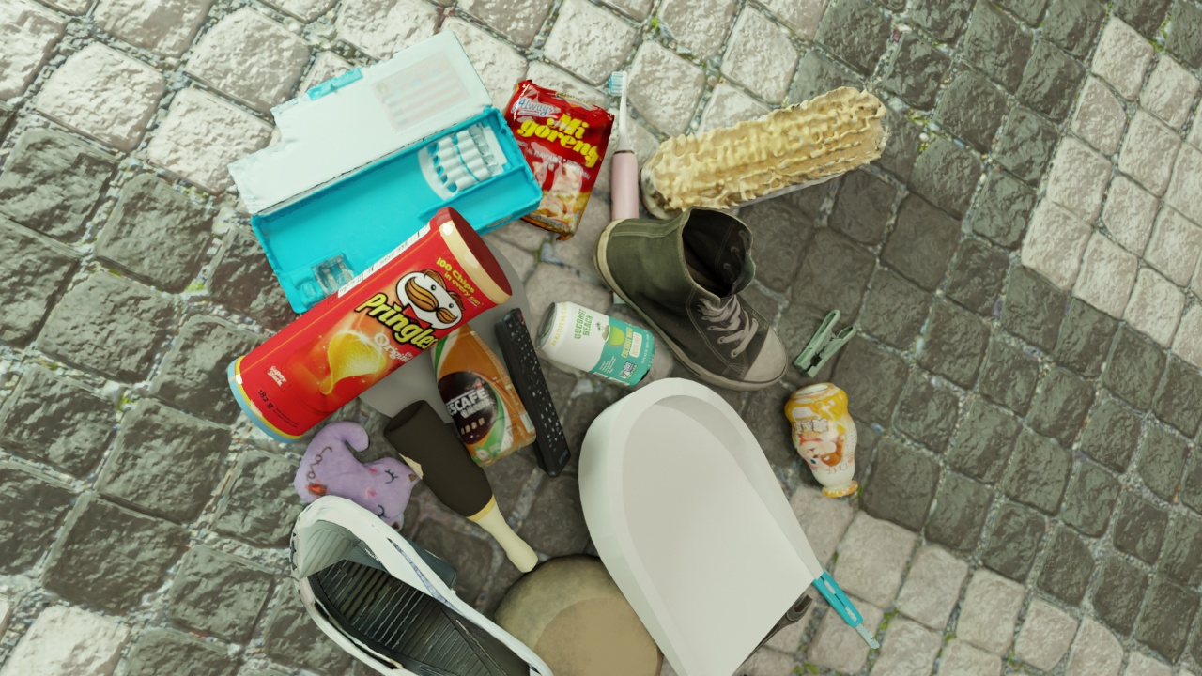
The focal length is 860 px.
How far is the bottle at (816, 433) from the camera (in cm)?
85.6
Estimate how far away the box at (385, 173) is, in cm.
72.7
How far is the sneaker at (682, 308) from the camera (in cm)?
78.1
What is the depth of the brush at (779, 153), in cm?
84.5
